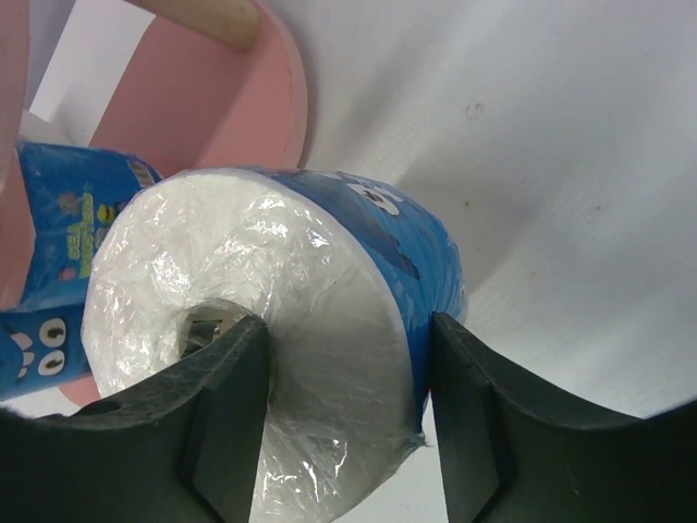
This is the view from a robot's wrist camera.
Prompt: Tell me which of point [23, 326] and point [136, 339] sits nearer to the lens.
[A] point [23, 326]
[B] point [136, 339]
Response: [B] point [136, 339]

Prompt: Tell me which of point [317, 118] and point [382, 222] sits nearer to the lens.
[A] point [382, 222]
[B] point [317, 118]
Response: [A] point [382, 222]

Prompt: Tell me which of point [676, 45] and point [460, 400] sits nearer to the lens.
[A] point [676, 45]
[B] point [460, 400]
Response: [B] point [460, 400]

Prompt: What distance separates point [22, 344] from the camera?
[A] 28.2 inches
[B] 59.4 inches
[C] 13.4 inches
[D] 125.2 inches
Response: [C] 13.4 inches

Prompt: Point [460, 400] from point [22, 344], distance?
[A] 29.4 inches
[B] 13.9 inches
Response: [B] 13.9 inches

